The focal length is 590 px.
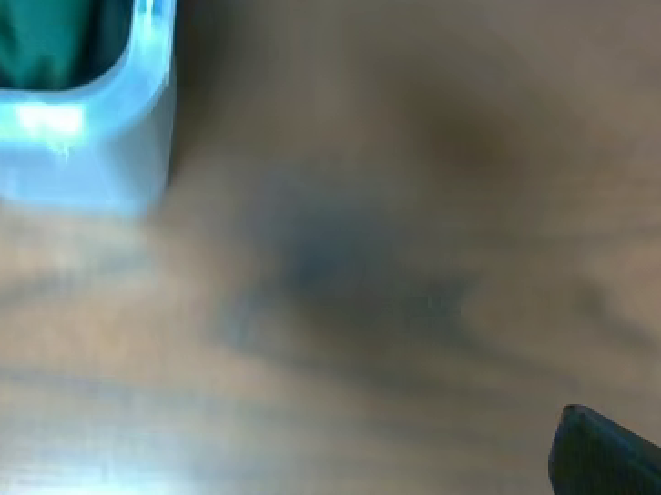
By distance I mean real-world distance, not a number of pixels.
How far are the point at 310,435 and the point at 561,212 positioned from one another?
0.165 m

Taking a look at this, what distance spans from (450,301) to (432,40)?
0.141 m

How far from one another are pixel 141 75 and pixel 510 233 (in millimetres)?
201

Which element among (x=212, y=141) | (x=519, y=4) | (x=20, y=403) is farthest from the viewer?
(x=519, y=4)

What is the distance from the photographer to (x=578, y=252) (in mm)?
304

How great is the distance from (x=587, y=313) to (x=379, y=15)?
7.30 inches

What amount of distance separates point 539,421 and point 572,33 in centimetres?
20.6

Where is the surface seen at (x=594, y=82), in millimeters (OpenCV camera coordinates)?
(139, -88, 329)

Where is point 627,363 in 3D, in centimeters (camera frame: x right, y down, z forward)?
(13.6, 5.4, 29.3)

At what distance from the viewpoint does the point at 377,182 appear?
299mm

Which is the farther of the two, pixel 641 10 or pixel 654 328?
pixel 641 10

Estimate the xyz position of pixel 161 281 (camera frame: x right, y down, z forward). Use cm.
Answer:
(-8.0, 1.6, 27.2)

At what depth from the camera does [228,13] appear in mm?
312

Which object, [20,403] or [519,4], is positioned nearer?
[20,403]

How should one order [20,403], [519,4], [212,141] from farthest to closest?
[519,4], [212,141], [20,403]

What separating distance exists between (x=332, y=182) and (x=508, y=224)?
89 mm

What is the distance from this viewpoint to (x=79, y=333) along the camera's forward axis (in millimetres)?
261

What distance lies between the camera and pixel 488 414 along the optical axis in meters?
0.278

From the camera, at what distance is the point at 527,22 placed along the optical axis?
33.4cm

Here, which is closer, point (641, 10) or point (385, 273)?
point (385, 273)

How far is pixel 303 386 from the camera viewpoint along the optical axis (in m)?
0.269

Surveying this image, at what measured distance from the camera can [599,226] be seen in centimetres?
30.9

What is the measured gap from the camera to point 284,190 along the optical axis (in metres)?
0.291
